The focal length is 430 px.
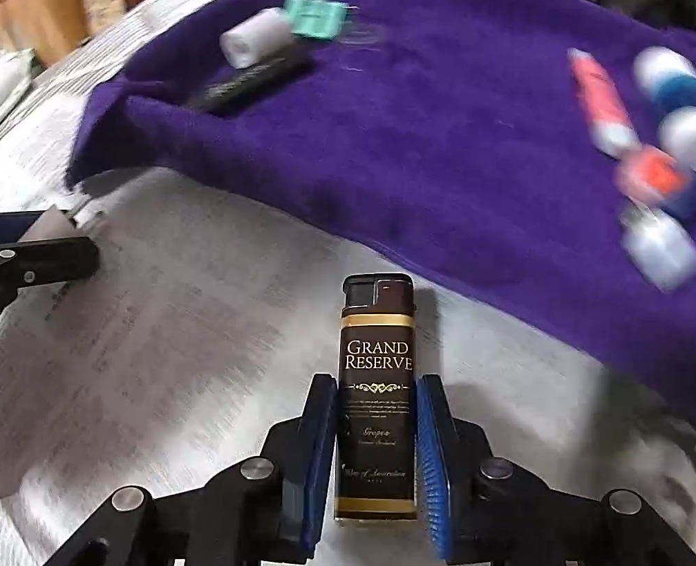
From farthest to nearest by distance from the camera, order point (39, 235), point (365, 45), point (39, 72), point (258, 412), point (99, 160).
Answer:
point (39, 72)
point (365, 45)
point (99, 160)
point (39, 235)
point (258, 412)

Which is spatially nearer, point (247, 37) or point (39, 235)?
point (39, 235)

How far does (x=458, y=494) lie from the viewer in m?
0.070

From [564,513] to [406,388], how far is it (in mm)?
60

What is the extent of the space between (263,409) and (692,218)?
0.199 metres

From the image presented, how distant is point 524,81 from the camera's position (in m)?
0.198

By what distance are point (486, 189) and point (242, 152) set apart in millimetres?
97

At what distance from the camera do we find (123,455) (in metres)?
0.128

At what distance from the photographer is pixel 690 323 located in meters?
0.094

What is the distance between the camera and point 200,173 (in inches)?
7.12

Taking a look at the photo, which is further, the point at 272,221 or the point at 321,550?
the point at 272,221

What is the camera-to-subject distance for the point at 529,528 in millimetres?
60

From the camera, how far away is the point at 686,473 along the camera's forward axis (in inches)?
4.04

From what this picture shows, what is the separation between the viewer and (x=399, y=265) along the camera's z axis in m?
0.154

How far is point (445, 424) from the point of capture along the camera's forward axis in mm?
92

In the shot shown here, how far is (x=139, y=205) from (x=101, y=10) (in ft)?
2.314

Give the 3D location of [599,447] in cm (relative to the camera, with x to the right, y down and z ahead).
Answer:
(8.2, 5.5, 11.4)

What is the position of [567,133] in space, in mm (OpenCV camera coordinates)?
(105, -73, 176)

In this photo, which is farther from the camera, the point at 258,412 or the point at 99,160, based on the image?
the point at 99,160

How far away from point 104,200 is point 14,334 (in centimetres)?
8.3

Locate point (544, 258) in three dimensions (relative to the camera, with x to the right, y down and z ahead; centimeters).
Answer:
(5.5, -0.7, 11.1)

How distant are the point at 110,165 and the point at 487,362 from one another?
0.205 meters

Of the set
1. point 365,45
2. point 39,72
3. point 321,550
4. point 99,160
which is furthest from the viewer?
point 39,72
